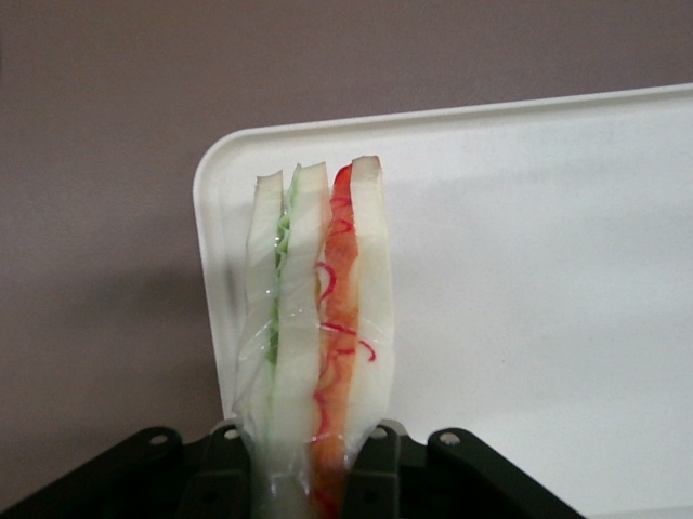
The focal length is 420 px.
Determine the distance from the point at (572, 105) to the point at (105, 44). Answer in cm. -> Roughly 25.8 cm
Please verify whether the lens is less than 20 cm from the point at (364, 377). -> Yes
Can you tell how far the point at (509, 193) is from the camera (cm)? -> Roughly 23.5 cm
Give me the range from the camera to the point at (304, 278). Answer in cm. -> Roughly 14.3 cm
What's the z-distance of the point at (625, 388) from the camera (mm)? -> Roughly 246 mm
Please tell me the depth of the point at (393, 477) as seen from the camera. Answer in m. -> Roughly 0.091 m
